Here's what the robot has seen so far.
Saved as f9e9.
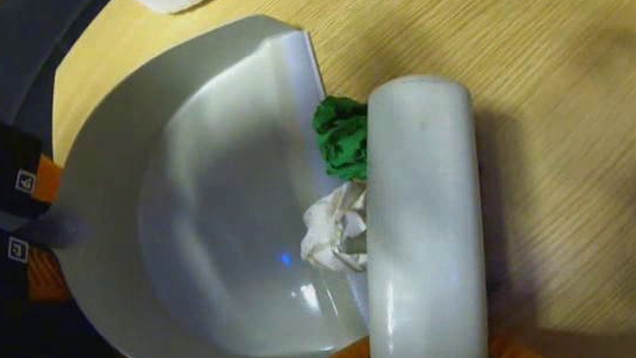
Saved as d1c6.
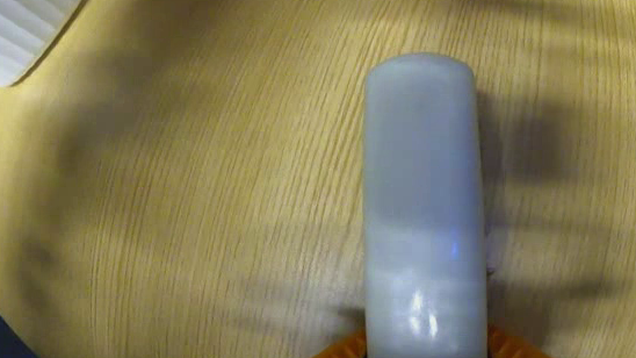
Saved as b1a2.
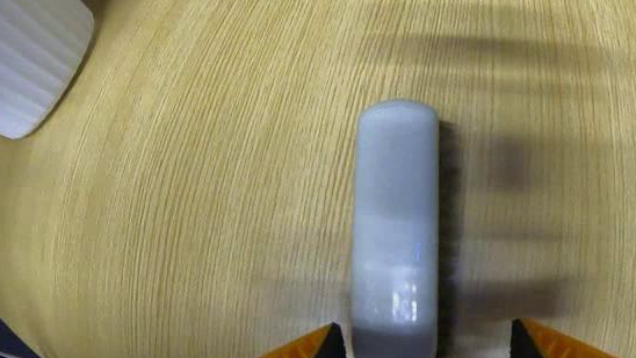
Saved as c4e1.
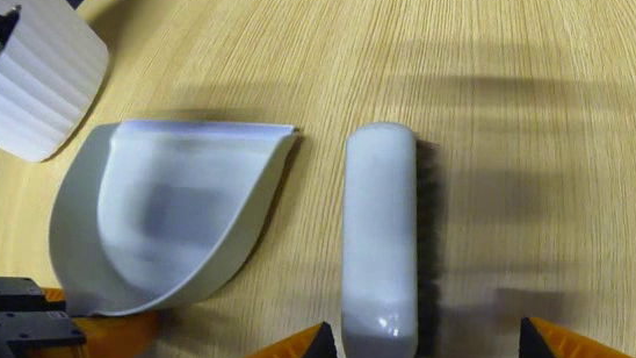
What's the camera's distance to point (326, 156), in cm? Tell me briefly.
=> Point (326, 156) lies at roughly 21.1 cm from the camera.
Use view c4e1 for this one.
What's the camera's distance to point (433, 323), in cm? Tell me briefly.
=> Point (433, 323) lies at roughly 16.2 cm from the camera.
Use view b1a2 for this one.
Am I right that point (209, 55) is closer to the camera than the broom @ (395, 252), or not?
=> No.
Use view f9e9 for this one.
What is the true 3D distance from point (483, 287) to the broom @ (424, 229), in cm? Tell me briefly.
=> Going straight from point (483, 287) to the broom @ (424, 229) covers 2.9 cm.
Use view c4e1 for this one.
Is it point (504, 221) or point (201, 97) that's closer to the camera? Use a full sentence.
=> Between point (504, 221) and point (201, 97), the one that comes first in depth is point (504, 221).
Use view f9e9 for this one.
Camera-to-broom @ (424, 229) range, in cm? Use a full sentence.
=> The camera sees the broom @ (424, 229) at a depth of 10.6 cm.
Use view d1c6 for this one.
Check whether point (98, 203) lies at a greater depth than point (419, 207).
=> Yes.
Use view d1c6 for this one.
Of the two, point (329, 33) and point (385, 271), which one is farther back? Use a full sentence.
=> Between point (329, 33) and point (385, 271), the more distant from the lens is point (329, 33).
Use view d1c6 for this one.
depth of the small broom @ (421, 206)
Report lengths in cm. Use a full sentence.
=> The small broom @ (421, 206) appears at a camera distance of 10.6 cm.
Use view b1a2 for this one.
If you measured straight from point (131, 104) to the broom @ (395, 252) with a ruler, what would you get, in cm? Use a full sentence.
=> The Euclidean distance from point (131, 104) to the broom @ (395, 252) measures 21.8 cm.
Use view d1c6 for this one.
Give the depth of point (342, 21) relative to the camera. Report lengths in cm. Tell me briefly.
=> From the lens, point (342, 21) is about 16.8 cm away.
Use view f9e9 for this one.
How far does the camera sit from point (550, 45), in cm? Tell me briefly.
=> The z-distance from the camera to point (550, 45) is 14.5 cm.
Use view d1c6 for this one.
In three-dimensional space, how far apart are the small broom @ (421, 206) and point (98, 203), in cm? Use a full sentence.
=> The distance separating the small broom @ (421, 206) and point (98, 203) is roughly 18.3 cm.
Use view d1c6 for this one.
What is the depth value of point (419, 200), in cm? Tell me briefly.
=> The distance from the camera to point (419, 200) is 10.7 cm.
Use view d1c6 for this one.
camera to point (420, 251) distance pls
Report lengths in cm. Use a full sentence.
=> Relative to the camera, point (420, 251) sits at a depth of 10.4 cm.
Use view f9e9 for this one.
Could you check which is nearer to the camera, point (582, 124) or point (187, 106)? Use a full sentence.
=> Of point (582, 124) and point (187, 106), the shallower in depth is point (582, 124).
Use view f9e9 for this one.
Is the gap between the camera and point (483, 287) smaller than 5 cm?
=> No.
